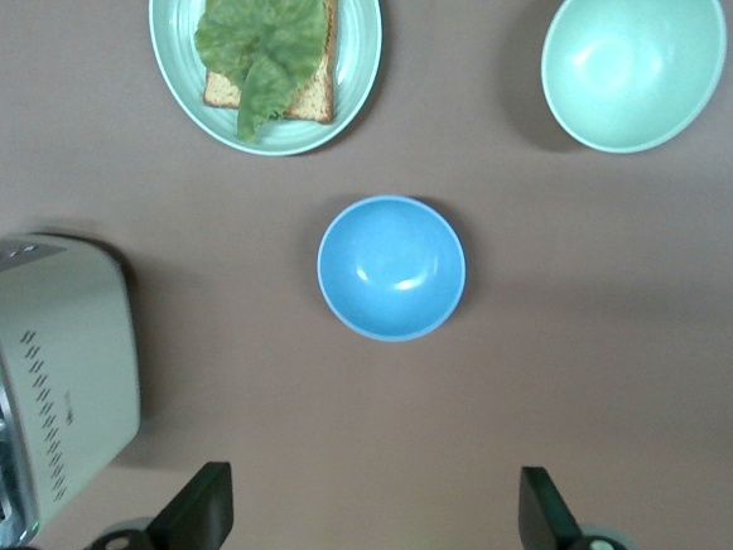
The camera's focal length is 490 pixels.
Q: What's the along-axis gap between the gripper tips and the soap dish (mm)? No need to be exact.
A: not found
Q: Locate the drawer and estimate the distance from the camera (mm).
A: not found
